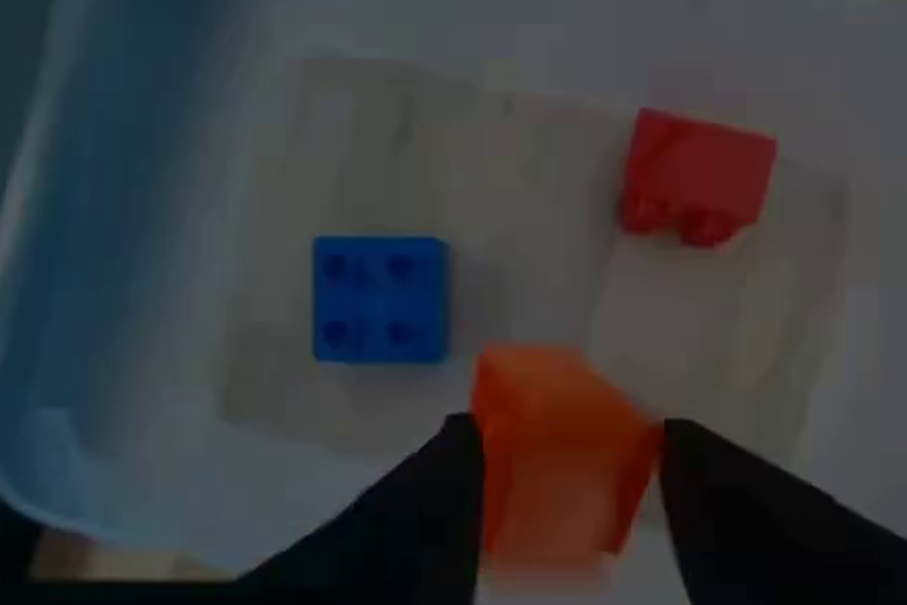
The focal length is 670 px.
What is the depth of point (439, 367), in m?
0.18
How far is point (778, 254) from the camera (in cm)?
17.6
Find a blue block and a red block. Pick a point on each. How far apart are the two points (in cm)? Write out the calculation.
Blue block: pixel (381, 274), depth ≈ 16.2 cm
Red block: pixel (696, 163), depth ≈ 14.4 cm
Gap across the image ≈ 7.5 cm
Depth gap = 16.2 - 14.4 = 1.8 cm
Distance = √(gap across the image² + depth gap²) = √(7.5² + 1.8²) = 7.7 cm
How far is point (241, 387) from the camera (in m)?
0.19
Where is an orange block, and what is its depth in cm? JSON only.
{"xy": [572, 443], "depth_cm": 10.3}
